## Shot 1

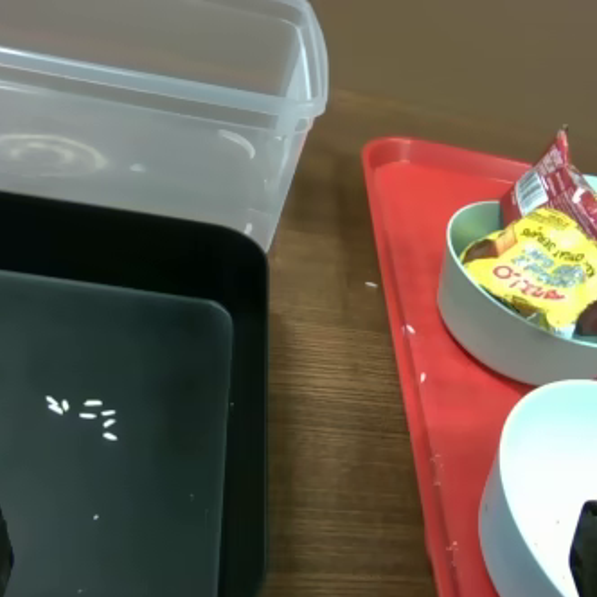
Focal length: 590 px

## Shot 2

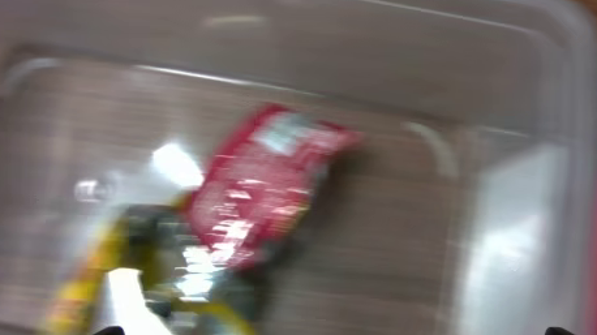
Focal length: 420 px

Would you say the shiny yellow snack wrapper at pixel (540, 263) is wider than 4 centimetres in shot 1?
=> Yes
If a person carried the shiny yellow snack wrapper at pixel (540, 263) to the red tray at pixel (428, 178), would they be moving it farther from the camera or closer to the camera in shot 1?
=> farther
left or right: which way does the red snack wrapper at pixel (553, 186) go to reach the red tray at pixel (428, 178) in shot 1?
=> left
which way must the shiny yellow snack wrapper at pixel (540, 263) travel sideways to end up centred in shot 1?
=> left
